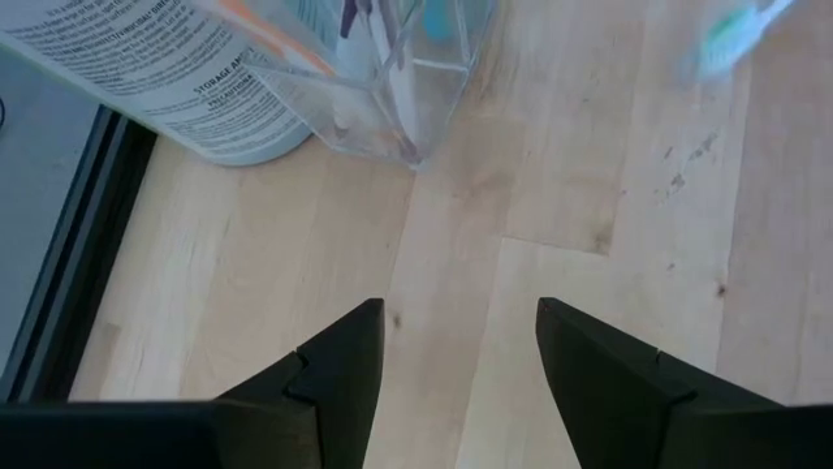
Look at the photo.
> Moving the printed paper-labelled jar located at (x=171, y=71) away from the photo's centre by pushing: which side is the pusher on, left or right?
right
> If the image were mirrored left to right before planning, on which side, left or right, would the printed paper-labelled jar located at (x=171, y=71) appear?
right
